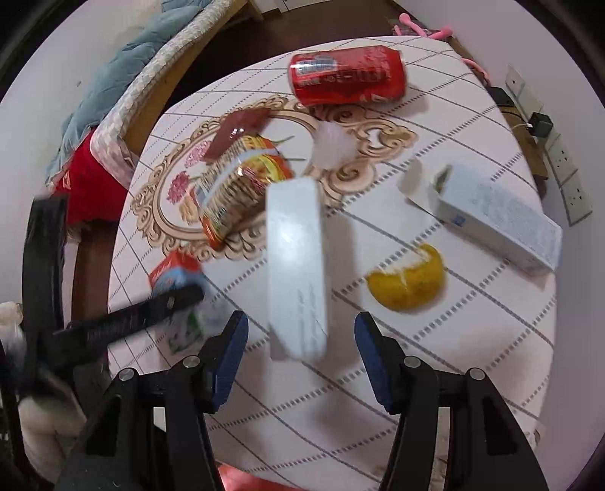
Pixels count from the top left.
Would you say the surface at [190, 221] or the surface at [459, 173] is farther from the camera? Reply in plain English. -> The surface at [190, 221] is further away.
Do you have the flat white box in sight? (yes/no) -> yes
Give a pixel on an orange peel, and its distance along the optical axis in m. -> [410, 278], 0.130 m
